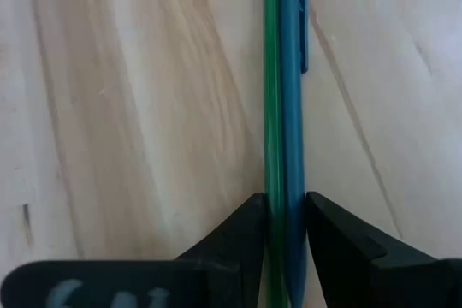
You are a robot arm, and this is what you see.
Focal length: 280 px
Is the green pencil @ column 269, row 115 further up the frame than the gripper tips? yes
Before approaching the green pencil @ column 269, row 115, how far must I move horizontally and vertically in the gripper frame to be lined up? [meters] left 0.005 meters, up 0.033 meters
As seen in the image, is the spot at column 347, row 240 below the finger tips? yes
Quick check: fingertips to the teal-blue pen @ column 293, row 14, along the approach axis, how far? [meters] 0.032 meters
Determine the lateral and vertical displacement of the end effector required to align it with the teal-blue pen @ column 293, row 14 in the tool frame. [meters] right 0.005 meters, up 0.072 meters
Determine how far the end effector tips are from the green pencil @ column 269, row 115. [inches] 1.4 inches
